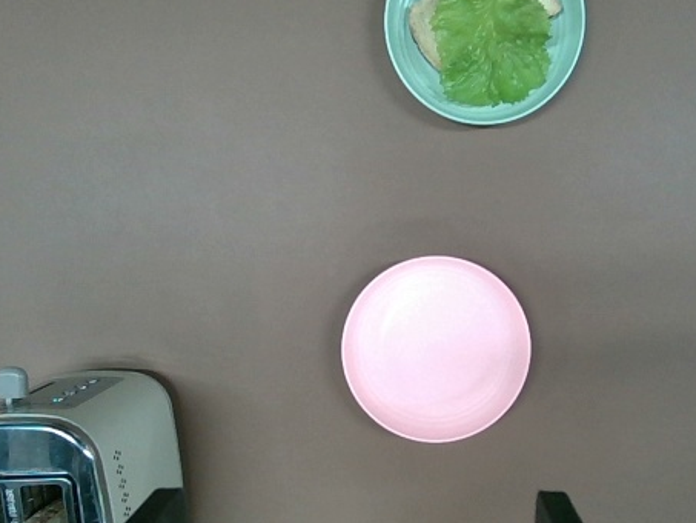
[INFO] the point at 19,440-to-point at 497,469 depth gap: 14.0 centimetres
[INFO] the point at 561,162 observed depth: 61.9 centimetres
[INFO] the point at 112,183 / the point at 497,469 distance: 52.4 centimetres
[INFO] the point at 112,183 camera depth: 66.3 centimetres
[INFO] depth at the point at 175,420: 67.5 centimetres
[INFO] range to the point at 649,459: 62.9 centimetres
[INFO] camera depth of the point at 140,373: 67.5 centimetres
